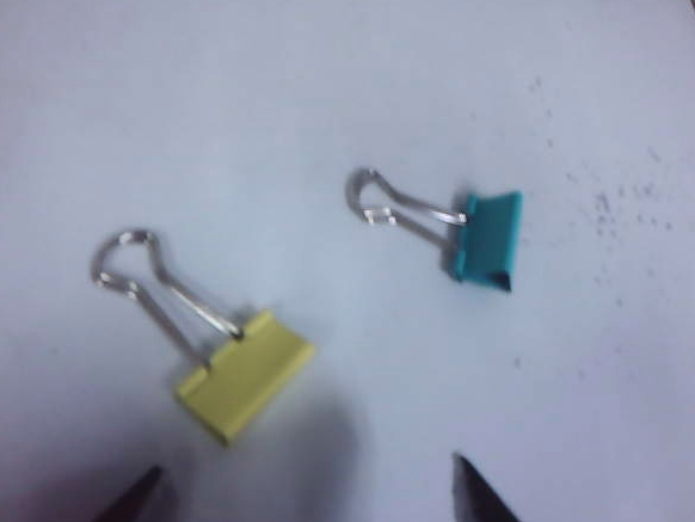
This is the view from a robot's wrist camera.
Q: i need the depth for the spot at pixel x=528, y=53
A rough figure will do. Write numbers in words.
A: nineteen centimetres
Q: How far does the camera sit from the spot at pixel x=531, y=34? A rough figure will do. Write numbers in words.
A: twenty centimetres
Q: In terms of distance to the camera, which is greater: the spot at pixel x=253, y=34 or the spot at pixel x=158, y=405?
A: the spot at pixel x=253, y=34
Q: What distance separates the spot at pixel x=247, y=307 from the camera? A rough figure will do. Write numbers in words.
A: thirteen centimetres
Q: Range to the spot at pixel x=480, y=143? A rough figure will do. Write numbers in words.
A: seventeen centimetres
